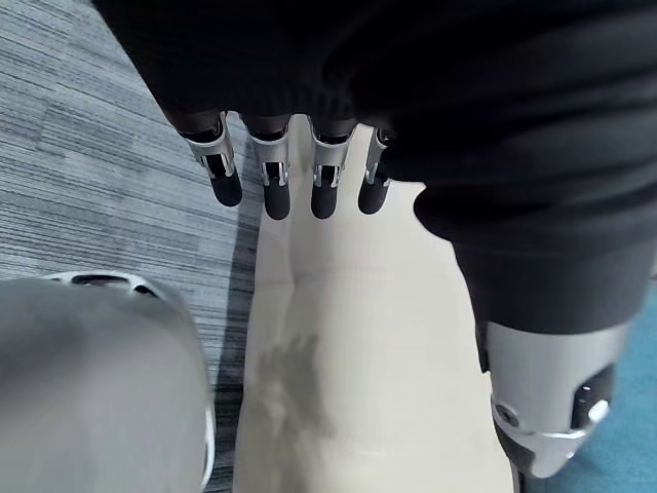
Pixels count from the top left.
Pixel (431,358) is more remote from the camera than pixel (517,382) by 27 cm.
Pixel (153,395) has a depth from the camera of 14 cm.
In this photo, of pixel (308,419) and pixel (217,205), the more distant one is pixel (217,205).
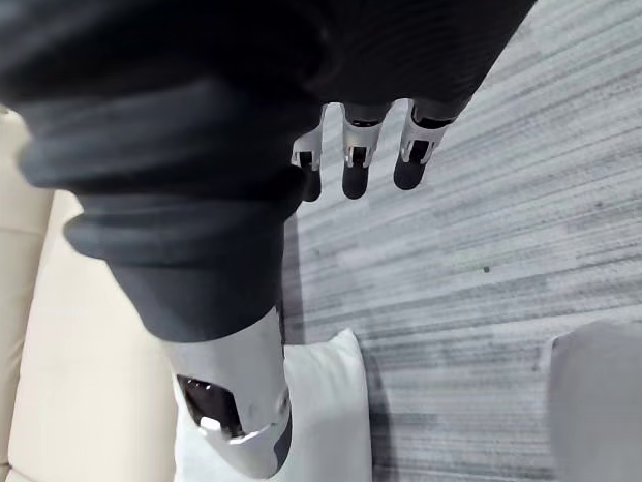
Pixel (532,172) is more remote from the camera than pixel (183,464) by 20 cm.
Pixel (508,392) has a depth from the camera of 49 cm.
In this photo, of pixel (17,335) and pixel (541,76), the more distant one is pixel (17,335).
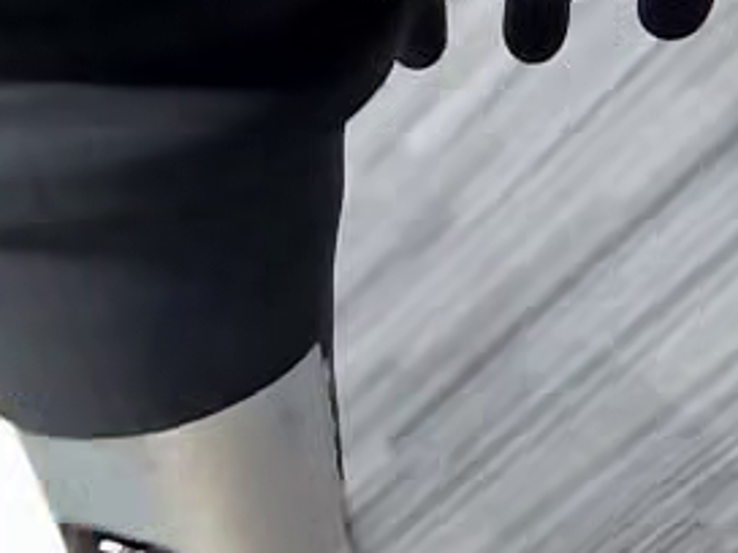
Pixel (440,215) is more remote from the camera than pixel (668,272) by 17 cm.
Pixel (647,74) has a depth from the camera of 72 cm.
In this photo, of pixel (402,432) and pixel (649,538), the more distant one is pixel (402,432).
